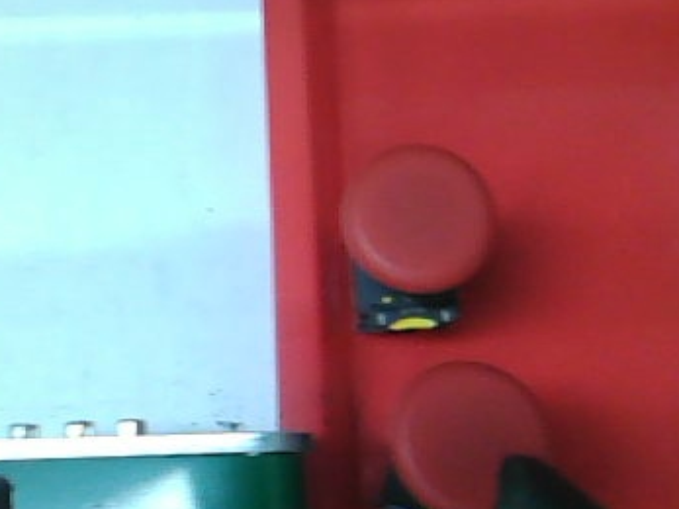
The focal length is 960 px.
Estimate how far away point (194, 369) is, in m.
0.311
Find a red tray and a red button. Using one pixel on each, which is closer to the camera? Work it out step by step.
Red tray: pixel (642, 47), depth ~ 32.3 cm
Red button: pixel (417, 208), depth ~ 24.0 cm
Depths: 24.0 < 32.3
Closer to the camera: red button
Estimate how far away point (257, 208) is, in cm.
32.3
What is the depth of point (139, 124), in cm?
33.3
